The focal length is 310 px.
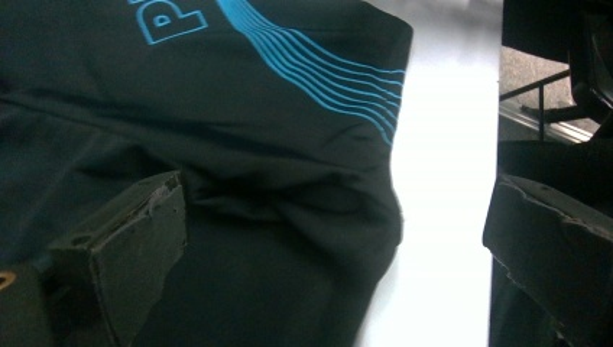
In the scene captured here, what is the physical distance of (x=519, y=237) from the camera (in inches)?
3.04

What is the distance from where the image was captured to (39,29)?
0.181 meters

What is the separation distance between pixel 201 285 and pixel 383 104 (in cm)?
15.2

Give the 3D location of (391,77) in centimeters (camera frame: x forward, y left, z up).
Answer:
(21.9, -6.0, 6.7)

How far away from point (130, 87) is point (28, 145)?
2.18 inches

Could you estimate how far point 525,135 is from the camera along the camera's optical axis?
3.477 feet

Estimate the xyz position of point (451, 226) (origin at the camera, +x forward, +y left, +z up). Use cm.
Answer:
(17.1, -8.0, -2.9)

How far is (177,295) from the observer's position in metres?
0.132

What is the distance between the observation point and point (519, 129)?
1066 mm

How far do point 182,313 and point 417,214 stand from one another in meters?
0.125

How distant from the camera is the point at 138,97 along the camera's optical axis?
6.77 inches

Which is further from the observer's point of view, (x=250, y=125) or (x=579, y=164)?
(x=579, y=164)

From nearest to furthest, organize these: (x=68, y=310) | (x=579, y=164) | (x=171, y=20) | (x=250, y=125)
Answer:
(x=68, y=310), (x=250, y=125), (x=171, y=20), (x=579, y=164)

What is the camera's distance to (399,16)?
0.266 meters

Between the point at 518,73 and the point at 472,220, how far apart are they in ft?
4.472

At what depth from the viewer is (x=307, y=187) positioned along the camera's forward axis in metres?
0.165

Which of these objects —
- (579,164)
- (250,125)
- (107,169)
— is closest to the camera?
(107,169)

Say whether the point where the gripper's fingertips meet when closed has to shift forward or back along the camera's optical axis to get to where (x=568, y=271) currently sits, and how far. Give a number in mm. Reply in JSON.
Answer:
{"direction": "back", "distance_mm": 46}

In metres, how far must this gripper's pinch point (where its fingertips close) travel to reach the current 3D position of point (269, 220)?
0.054

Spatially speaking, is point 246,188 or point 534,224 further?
point 246,188

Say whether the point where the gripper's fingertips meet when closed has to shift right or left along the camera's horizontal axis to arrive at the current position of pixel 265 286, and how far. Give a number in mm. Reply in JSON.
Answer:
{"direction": "left", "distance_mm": 28}

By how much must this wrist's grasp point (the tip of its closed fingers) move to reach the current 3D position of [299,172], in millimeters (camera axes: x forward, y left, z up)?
(53, 13, 7)

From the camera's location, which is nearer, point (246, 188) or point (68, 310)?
point (68, 310)

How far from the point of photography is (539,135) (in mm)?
1014

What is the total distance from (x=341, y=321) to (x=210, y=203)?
8.1 cm

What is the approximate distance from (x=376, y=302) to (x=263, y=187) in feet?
0.254

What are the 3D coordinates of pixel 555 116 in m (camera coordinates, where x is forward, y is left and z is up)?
(1.030, -0.833, 0.188)
